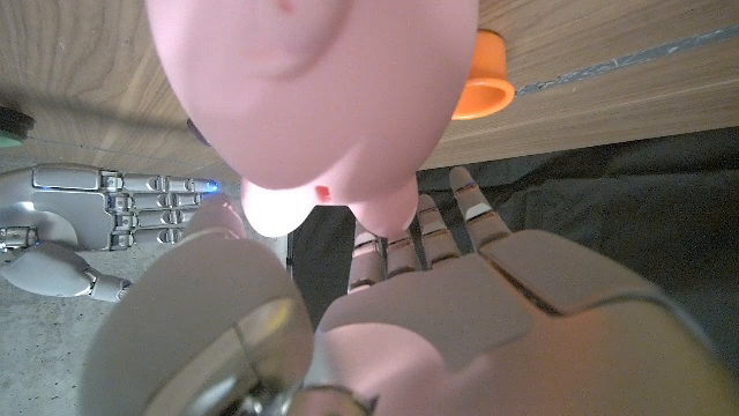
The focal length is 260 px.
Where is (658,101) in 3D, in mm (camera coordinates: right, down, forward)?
(308, -109, 269)

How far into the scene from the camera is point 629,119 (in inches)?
12.48

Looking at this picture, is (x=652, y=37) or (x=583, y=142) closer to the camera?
(x=652, y=37)

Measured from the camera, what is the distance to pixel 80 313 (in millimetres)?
624

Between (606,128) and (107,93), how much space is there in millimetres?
602

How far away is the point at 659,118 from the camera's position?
0.312 metres

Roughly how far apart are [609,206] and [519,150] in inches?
6.09

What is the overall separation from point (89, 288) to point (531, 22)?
0.463 m

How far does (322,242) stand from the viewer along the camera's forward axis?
875 mm

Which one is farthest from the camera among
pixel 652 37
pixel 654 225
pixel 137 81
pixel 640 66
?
pixel 654 225

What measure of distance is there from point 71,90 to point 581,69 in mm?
497

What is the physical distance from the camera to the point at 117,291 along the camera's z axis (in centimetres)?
29.6

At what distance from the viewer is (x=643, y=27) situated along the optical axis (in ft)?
0.566

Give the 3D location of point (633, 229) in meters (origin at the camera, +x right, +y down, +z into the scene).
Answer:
(0.407, 0.020, 0.389)

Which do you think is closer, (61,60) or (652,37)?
(652,37)

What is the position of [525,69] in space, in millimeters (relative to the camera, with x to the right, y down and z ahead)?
(140, -115, 221)

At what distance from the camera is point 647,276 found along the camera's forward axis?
378 mm

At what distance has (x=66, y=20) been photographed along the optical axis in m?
0.175

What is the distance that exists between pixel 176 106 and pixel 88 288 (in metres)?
0.206

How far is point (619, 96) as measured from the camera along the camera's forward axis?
261 millimetres

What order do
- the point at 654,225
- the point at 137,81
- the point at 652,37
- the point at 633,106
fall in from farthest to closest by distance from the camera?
the point at 654,225 → the point at 633,106 → the point at 137,81 → the point at 652,37

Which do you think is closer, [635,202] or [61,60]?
[61,60]

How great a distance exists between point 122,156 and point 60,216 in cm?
36.8
